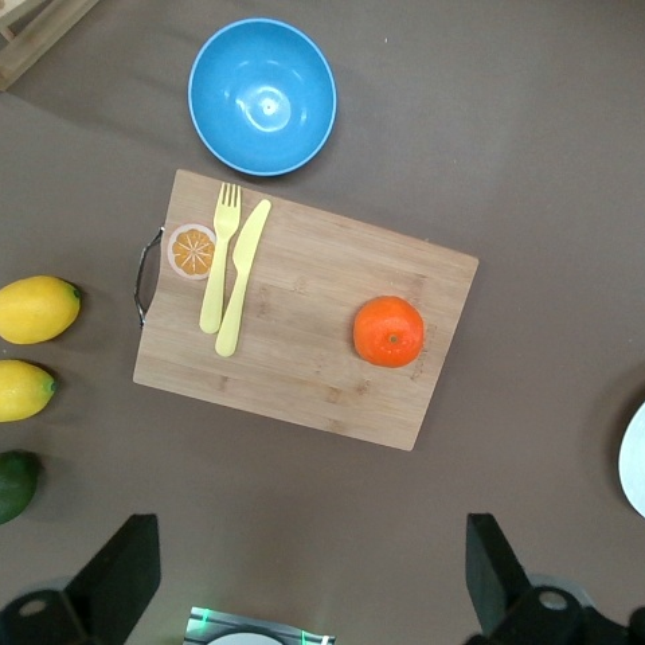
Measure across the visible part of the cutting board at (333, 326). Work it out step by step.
Actual size ≈ 32.2 cm
Edge pixels: (159, 276), (444, 358)
Apparent size = √((444 − 159)² + (358 − 276)²) = 297 px
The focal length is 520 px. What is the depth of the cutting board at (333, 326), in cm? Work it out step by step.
Depth = focal length × actual size / apparent size = 520 × 32.2 / 297 = 56.4 cm
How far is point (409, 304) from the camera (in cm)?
54.2
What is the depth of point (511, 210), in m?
0.566
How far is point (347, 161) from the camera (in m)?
0.543
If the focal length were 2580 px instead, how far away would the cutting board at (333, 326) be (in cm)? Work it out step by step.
Depth = focal length × actual size / apparent size = 2580 × 32.2 / 297 = 279.7 cm
